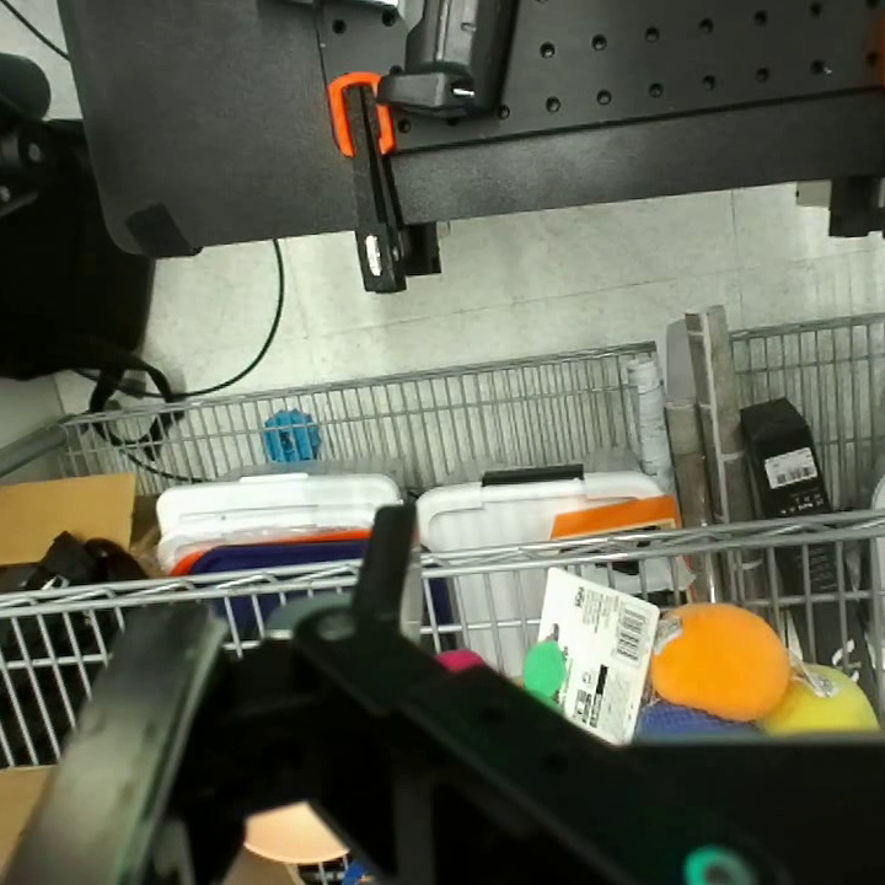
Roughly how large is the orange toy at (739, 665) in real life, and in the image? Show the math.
Actual size ~ 8.0 cm
Opposite edges: (656, 644), (789, 678)
Apparent size = sqrt((789 - 656)**2 + (678 - 644)**2) = 137 px
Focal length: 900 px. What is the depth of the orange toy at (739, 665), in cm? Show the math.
Distance from the camera = focal length * actual size / apparent size = 900 * 8.0 / 137 = 52.6 cm
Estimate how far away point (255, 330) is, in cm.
130.6
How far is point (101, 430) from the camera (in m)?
1.336
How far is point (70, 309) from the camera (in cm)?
111.3
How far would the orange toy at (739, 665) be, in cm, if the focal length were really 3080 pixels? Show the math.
Distance from the camera = focal length * actual size / apparent size = 3080 * 8.0 / 137 = 179.9 cm
